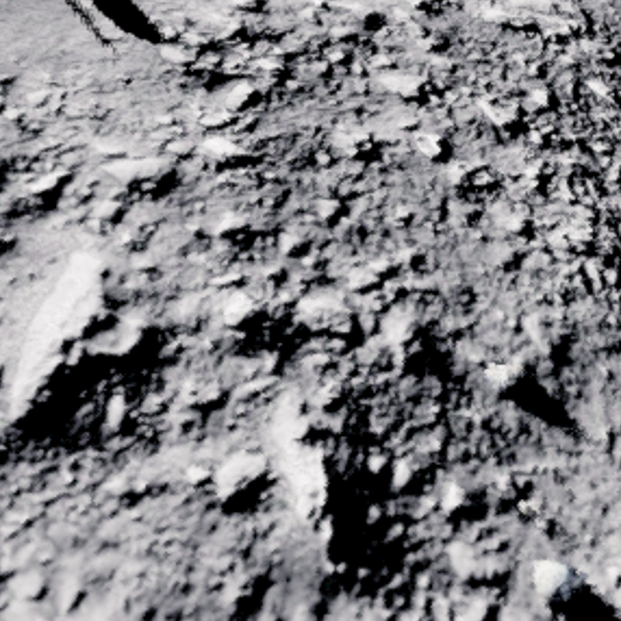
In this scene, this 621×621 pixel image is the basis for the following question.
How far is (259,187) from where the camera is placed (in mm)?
793

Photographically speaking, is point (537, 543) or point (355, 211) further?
point (355, 211)

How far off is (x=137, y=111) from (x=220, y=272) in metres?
0.28

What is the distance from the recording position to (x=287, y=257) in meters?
0.73

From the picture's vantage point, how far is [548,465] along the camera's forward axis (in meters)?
0.65

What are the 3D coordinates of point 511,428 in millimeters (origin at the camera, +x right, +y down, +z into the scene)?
(176, 107, 667)

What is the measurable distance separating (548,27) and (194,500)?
4.00 feet

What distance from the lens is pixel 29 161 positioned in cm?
70

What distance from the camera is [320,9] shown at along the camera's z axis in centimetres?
116

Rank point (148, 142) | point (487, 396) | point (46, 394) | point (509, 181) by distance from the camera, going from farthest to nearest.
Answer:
point (509, 181), point (148, 142), point (487, 396), point (46, 394)

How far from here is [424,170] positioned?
0.92 metres

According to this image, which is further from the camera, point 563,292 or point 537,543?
point 563,292

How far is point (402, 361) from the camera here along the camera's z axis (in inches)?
26.8

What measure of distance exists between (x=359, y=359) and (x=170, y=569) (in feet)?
0.89

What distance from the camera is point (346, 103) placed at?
978 mm

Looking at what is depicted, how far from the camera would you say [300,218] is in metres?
0.78

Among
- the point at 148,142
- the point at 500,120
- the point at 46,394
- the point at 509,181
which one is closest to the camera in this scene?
the point at 46,394

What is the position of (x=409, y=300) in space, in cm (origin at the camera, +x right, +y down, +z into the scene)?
(10, -1, 74)

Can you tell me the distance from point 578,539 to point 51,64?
77 cm

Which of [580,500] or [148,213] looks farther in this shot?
[148,213]

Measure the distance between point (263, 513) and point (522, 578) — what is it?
0.67ft

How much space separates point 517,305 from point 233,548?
1.43ft

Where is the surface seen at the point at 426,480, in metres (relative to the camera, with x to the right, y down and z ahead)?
(0.09, 0.14, 0.60)
